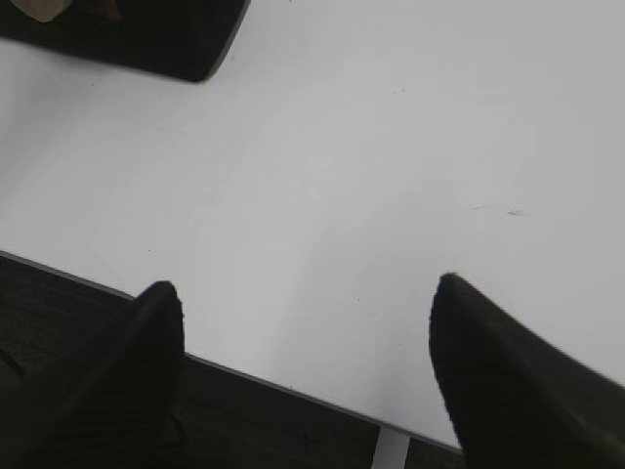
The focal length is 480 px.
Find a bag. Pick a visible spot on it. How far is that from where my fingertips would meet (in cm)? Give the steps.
Where the fingertips would meet: pixel (310, 317), depth ≈ 12.1 cm
Bag: pixel (155, 33), depth ≈ 39.3 cm
Forward = object depth - fingertip depth = 39.3 - 12.1 = 27.2 cm
Right of the fingertips ≈ -12.8 cm
Down from the fingertips ≈ -17.5 cm
Distance = √(forward² + right² + down²) = √(27.2² + (-12.8)² + (-17.5)²) = 34.8 cm
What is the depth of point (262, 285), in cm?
33.1
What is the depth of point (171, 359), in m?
0.109
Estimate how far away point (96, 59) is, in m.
0.425
